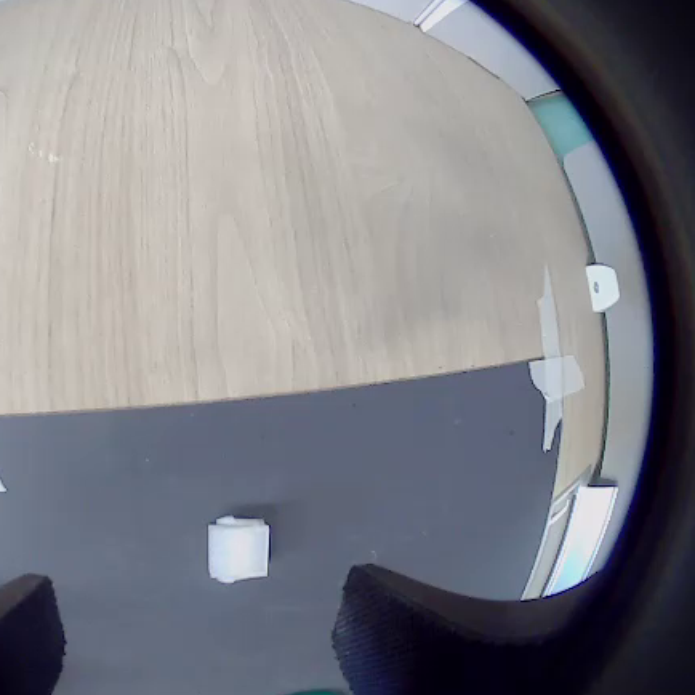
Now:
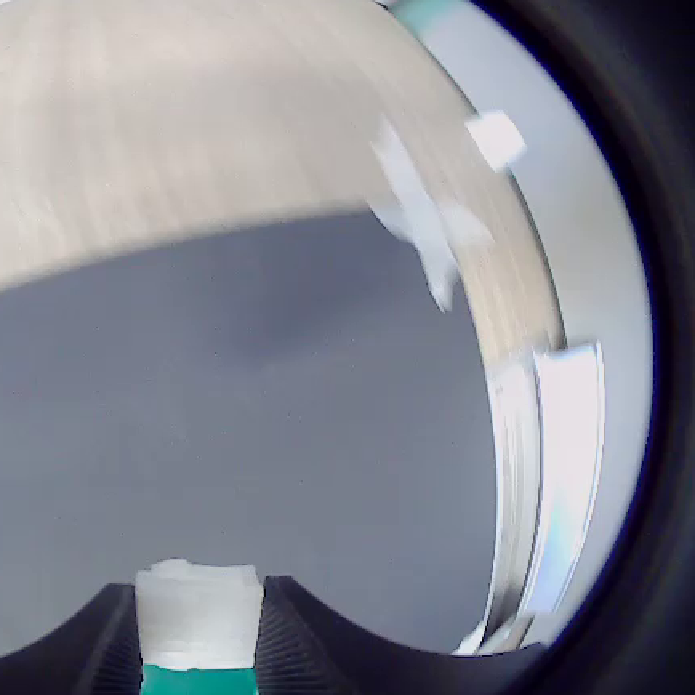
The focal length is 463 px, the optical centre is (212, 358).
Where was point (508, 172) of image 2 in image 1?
[602, 313]
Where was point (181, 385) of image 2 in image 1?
[385, 512]
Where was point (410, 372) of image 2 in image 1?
[515, 500]
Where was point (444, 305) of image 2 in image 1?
[547, 446]
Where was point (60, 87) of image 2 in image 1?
[300, 147]
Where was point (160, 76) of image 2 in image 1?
[401, 175]
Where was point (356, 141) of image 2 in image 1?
[529, 291]
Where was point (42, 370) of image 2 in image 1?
[273, 492]
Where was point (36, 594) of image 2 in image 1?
[194, 666]
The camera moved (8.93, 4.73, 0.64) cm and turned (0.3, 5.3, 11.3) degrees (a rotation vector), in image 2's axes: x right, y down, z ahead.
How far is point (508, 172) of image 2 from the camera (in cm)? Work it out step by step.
Match in image 1: (602, 313)
Lens distortion: too large to triangulate
Depth ≈ 25.9 cm
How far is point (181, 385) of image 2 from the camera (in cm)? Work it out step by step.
Match in image 1: (385, 512)
Lens distortion: too large to triangulate
Depth ≈ 18.8 cm
